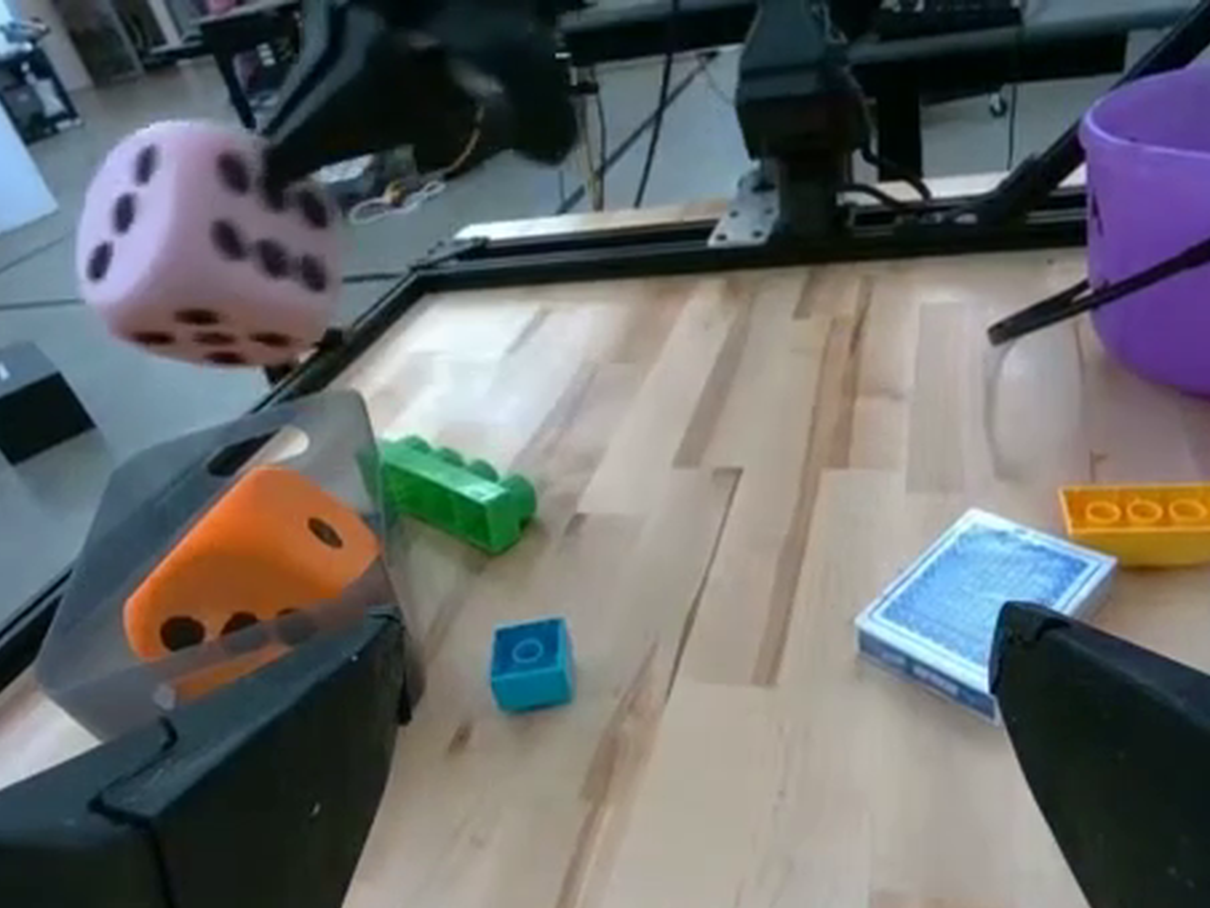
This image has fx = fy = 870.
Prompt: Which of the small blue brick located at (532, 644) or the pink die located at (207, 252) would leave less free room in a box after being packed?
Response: the pink die

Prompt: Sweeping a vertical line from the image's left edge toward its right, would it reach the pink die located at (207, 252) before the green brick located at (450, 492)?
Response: yes

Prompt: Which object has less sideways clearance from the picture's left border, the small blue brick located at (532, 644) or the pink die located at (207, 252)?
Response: the pink die

